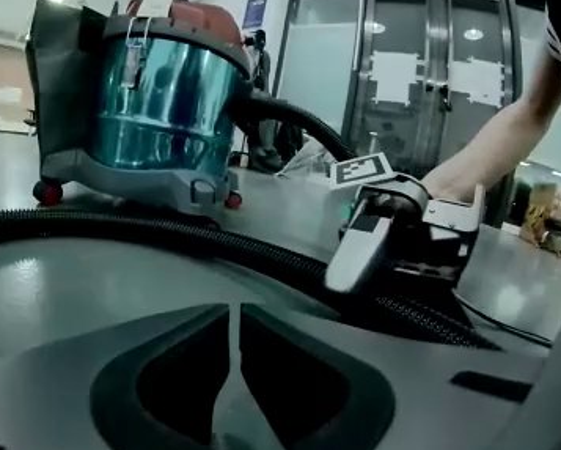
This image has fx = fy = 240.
Input: Given 78 cm, is the teal canister vacuum at <154, 106> nearer the camera than that?
[1] No
[2] Yes
Output: [2] Yes
Input: I'm checking: the surface at <351, 92> further than 140 cm from the camera?
[1] No
[2] Yes
Output: [2] Yes
Input: closer one? the surface at <311, 70> / the surface at <264, 40>
[1] the surface at <264, 40>
[2] the surface at <311, 70>
Output: [1] the surface at <264, 40>
Input: Does the camera see the surface at <112, 88> at a greater distance than the surface at <274, 68>?
[1] Yes
[2] No
Output: [2] No
